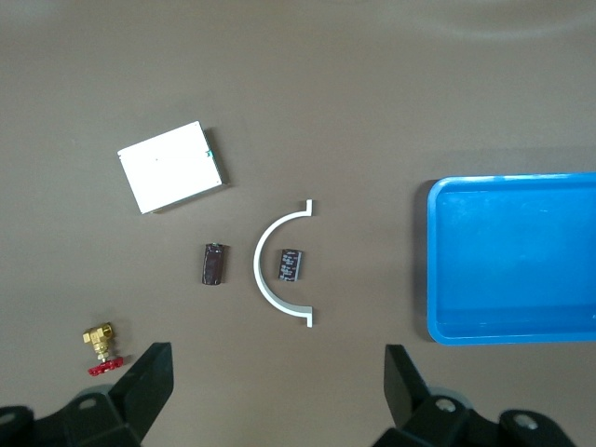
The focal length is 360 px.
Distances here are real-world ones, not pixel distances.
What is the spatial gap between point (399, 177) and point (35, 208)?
58.0 centimetres

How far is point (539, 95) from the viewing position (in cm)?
56.1

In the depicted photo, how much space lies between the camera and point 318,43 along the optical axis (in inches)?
21.78

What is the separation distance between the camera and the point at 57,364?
0.593 meters

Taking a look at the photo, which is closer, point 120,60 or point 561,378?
point 120,60

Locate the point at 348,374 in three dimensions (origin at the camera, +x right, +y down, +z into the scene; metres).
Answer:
(0.079, 0.245, 0.598)

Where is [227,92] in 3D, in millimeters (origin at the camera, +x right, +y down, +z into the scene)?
(-114, -209, 558)

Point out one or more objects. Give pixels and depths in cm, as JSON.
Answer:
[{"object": "red handle", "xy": [111, 365], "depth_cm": 57.1}]

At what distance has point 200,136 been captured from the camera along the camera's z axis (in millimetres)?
527

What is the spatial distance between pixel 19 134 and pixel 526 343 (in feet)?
2.825

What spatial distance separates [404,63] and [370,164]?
6.43 inches

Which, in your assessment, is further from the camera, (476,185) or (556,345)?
(556,345)

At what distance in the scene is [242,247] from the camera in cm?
57.9

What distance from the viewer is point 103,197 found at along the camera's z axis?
0.570m

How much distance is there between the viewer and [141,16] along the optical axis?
548 millimetres

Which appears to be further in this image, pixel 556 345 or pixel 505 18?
pixel 556 345

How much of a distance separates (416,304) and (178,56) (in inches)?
21.41

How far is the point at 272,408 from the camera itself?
1.974 ft
